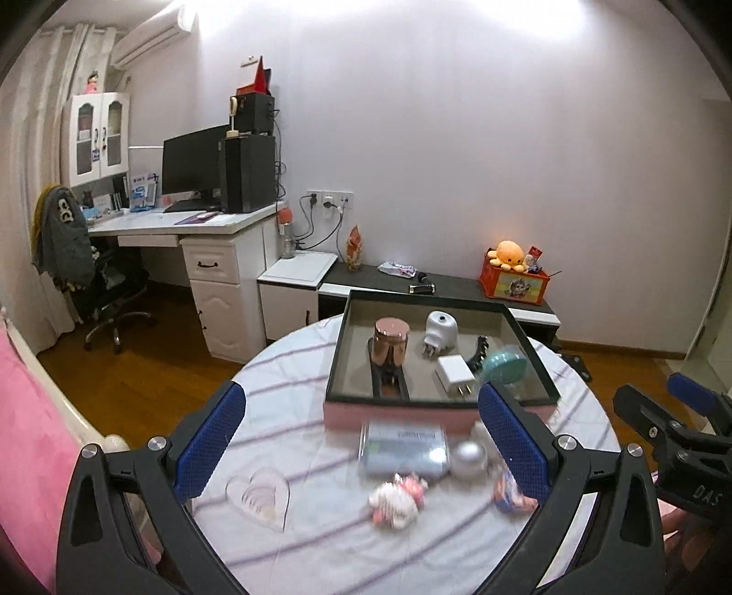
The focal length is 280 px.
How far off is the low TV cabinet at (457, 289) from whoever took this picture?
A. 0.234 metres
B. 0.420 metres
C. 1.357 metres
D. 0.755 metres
C
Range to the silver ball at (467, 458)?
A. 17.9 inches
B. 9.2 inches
B
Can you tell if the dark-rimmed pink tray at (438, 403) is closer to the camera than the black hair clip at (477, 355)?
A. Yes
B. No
A
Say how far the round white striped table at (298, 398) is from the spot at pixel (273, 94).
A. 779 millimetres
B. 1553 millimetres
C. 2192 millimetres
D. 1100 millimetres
B
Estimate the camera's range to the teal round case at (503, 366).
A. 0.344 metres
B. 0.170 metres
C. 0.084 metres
A
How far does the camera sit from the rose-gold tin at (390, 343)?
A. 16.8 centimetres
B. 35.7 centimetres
B
